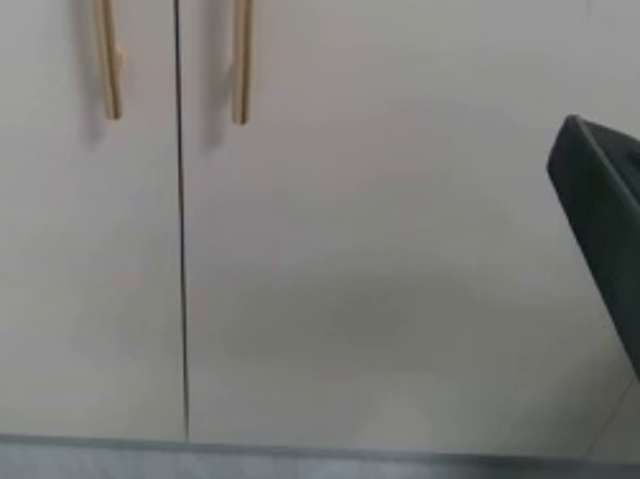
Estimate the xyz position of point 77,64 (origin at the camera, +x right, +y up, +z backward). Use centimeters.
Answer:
(-14.1, 10.1, -46.5)

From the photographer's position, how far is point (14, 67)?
0.460m

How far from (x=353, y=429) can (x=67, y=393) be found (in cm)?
26.5

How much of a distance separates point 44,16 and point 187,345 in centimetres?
31.8

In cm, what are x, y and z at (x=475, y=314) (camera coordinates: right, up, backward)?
(11.6, -5.8, -68.5)

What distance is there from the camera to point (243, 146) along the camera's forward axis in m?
0.527

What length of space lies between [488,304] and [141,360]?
0.280m

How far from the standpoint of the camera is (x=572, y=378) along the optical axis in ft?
2.520

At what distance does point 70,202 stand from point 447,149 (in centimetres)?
25.0

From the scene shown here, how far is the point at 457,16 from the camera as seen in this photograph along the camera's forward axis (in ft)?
1.556

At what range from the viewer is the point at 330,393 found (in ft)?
2.463

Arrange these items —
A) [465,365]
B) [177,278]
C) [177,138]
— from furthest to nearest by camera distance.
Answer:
[465,365] → [177,278] → [177,138]

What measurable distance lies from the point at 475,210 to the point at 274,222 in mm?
138

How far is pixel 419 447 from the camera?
2.726 feet

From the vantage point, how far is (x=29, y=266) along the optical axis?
588 mm

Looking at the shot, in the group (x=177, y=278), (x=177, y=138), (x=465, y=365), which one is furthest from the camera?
(x=465, y=365)

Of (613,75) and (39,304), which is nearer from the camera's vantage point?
(613,75)

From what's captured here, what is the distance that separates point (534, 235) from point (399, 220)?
0.100 meters

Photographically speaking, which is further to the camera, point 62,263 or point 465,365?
point 465,365

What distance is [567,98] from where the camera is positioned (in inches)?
20.87

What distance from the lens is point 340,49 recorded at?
1.579ft

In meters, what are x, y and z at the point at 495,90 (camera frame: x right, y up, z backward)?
(0.102, 0.090, -0.519)

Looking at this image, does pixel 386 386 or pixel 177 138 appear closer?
pixel 177 138
